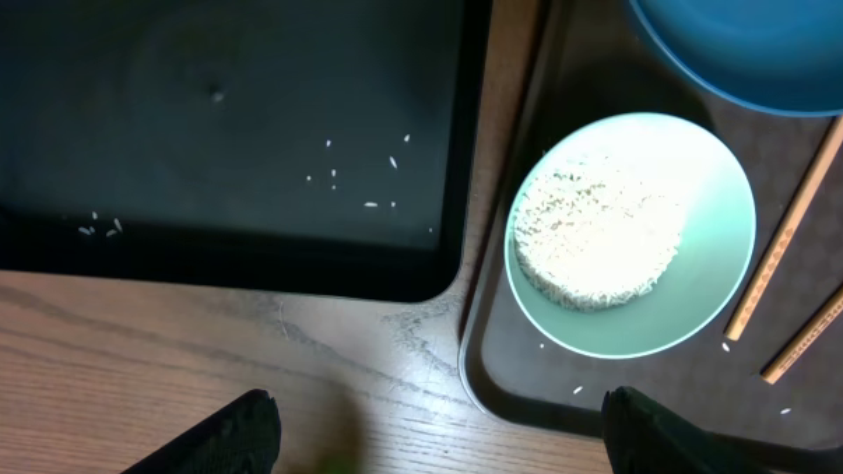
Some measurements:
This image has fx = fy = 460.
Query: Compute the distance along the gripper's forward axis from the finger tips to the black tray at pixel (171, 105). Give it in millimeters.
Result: Estimated 174 mm.
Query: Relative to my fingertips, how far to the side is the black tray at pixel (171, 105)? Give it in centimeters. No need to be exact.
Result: That's 14 cm left.
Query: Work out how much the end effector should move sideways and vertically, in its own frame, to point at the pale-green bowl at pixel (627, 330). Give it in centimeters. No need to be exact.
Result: Move 10 cm right and 7 cm down.
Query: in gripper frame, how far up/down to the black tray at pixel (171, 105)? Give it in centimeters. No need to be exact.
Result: You'd move 4 cm up.
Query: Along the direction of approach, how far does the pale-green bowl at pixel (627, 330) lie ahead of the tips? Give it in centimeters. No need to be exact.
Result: I'd say 13 cm.
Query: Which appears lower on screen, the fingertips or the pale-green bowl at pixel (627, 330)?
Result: The fingertips are lower in the picture.
